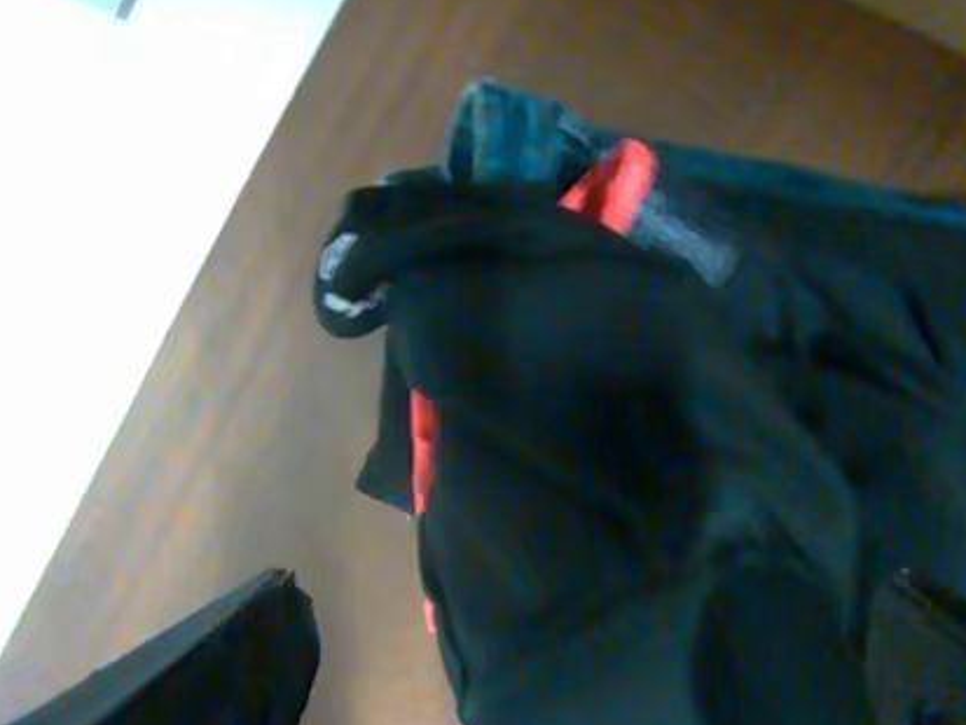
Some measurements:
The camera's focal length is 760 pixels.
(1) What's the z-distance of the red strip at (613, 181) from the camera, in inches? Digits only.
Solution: 9.9
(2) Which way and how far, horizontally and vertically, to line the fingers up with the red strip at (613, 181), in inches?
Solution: 0.3 right, then 0.5 up
